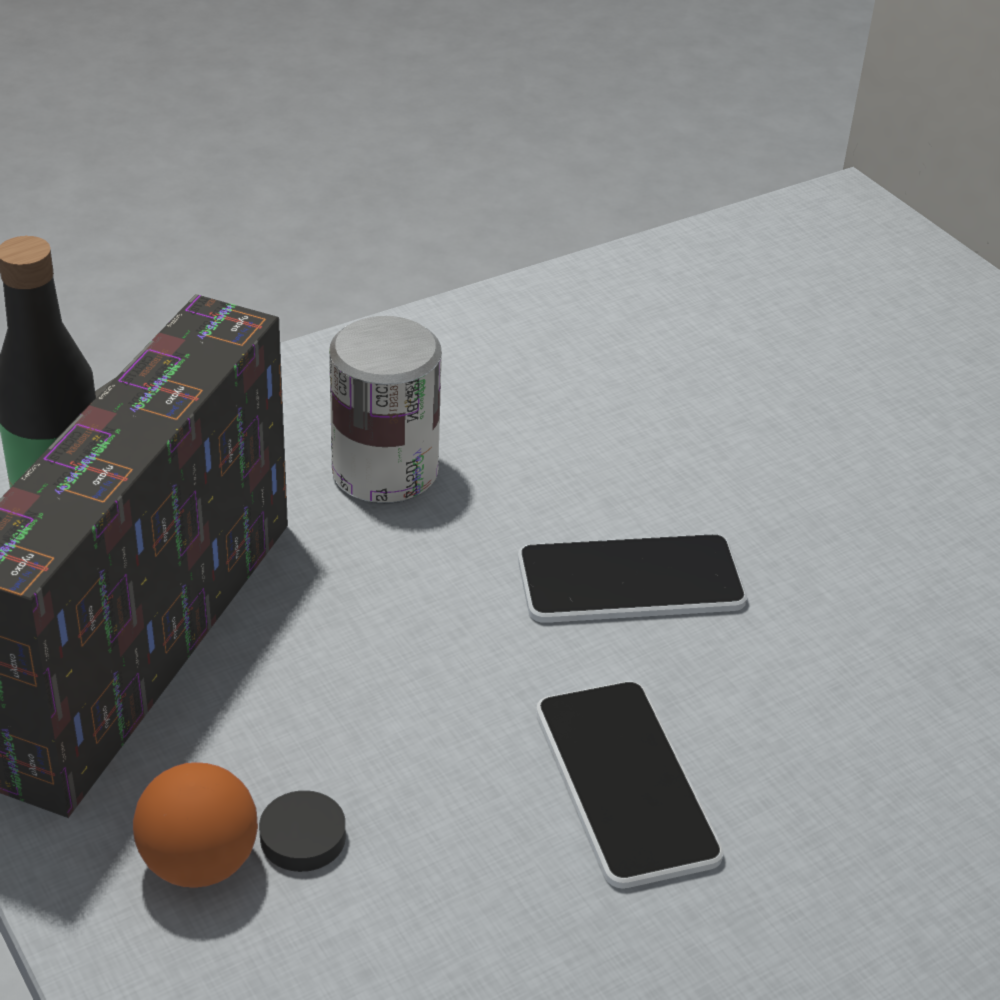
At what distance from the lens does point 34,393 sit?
1078 millimetres

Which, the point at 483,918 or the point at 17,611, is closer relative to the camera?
the point at 17,611

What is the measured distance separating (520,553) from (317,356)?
26.8cm

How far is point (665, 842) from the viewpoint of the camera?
1.02 m

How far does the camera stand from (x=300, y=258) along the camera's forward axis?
9.241 feet

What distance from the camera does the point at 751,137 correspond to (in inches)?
124.71

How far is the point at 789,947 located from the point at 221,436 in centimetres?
43.6

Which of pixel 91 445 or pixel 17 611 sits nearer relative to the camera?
pixel 17 611

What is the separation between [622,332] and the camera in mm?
1407

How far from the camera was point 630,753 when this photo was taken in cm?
106.9

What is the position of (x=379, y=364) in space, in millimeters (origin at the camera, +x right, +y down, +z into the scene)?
(-78, -88, 1178)

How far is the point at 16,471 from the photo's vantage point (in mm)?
1121

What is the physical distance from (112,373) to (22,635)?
1686 millimetres

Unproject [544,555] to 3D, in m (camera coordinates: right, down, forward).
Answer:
(0.029, 0.037, 1.197)

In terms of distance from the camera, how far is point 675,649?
1.15 meters

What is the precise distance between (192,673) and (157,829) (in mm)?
173

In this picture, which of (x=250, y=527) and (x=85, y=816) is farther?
(x=250, y=527)
